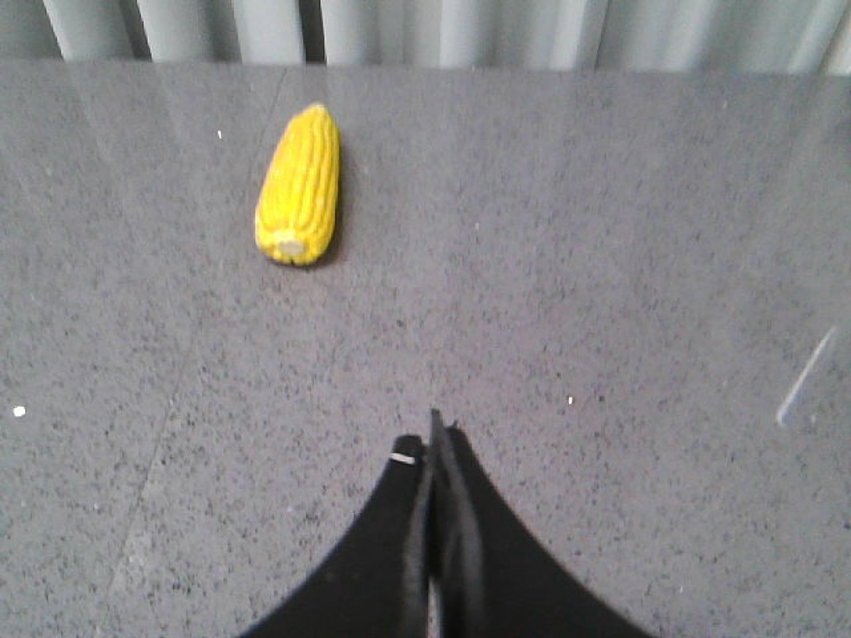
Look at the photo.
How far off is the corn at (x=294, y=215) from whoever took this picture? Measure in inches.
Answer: Somewhere near 16.5 in.
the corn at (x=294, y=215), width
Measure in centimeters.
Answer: Just about 4.8 cm.
